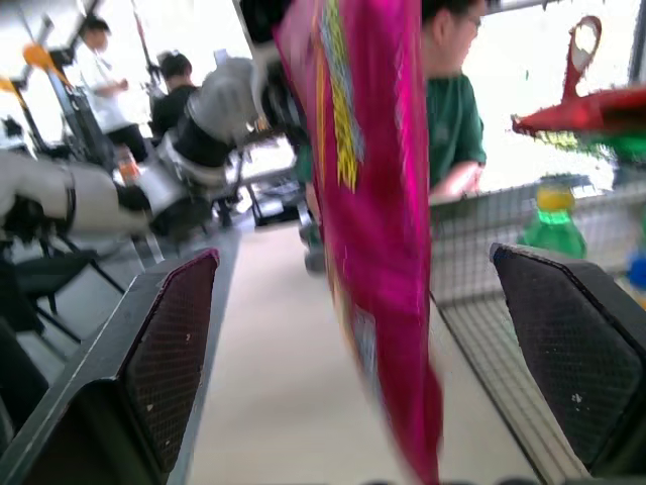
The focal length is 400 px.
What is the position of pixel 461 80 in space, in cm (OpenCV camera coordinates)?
(34.1, -38.2, 93.8)

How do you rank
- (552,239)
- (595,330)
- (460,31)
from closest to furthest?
(595,330) → (552,239) → (460,31)

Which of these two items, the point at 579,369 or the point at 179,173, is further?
the point at 179,173

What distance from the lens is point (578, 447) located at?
0.070 meters

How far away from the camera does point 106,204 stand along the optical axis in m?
0.369

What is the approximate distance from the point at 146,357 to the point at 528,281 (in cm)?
7.8

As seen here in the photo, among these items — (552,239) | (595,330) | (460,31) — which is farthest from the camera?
(460,31)

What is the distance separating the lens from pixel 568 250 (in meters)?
0.347

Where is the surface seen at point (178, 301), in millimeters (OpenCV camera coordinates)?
(-26, 11, 75)

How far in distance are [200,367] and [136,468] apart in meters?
0.024

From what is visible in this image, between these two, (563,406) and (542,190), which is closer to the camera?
(563,406)

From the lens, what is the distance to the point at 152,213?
0.404 metres

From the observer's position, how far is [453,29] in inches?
33.70

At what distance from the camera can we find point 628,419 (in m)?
0.061

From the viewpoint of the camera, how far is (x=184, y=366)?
7.5 centimetres

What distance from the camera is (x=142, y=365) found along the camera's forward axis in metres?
0.062

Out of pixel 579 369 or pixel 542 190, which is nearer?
pixel 579 369

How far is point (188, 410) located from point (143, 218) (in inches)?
14.35

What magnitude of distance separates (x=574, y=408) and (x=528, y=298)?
23 mm

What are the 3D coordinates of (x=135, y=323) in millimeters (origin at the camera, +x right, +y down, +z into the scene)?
(-29, 13, 64)

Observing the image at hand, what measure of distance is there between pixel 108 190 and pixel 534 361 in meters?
0.382

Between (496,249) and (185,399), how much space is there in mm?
79

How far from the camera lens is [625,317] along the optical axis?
6.3cm
